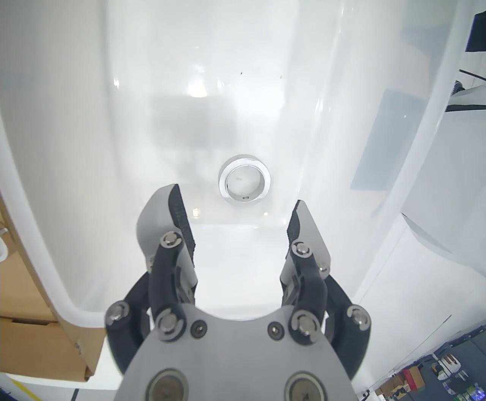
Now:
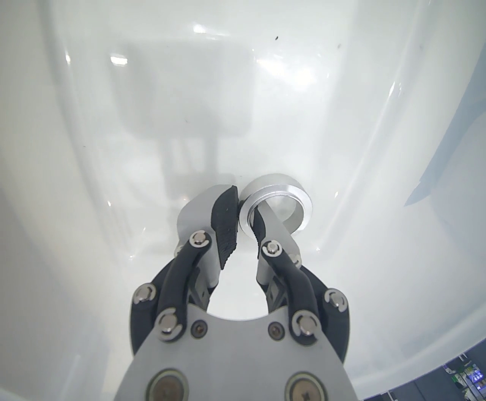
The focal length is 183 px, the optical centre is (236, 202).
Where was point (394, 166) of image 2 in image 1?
[332, 156]
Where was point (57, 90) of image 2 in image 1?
[106, 96]
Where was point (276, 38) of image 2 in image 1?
[241, 73]
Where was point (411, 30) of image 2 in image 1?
[330, 63]
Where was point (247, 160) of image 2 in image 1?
[226, 148]
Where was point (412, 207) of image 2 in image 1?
[357, 191]
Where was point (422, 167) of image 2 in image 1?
[355, 158]
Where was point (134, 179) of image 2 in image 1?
[149, 159]
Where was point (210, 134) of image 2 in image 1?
[201, 130]
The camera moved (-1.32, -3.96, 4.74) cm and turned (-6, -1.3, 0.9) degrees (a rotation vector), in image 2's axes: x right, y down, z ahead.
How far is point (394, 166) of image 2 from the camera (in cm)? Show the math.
Same point in image 1: (332, 156)
Lens distortion: too large to triangulate
Depth by eye ≈ 12.3 cm
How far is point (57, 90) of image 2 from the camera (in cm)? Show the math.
Same point in image 1: (106, 96)
Lens distortion: too large to triangulate
Depth by eye ≈ 7.8 cm
